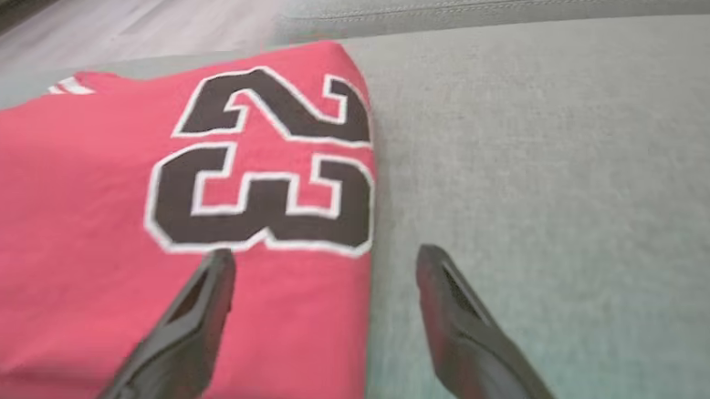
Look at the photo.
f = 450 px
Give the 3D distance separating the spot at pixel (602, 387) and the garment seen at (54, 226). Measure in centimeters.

18.0 cm

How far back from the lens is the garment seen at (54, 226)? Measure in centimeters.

15.2 cm

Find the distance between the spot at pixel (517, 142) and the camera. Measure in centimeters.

19.7 cm

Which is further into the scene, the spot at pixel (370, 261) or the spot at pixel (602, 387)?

the spot at pixel (370, 261)

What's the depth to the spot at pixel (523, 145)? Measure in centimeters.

19.6 cm

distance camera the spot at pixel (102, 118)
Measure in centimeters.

18.4 cm

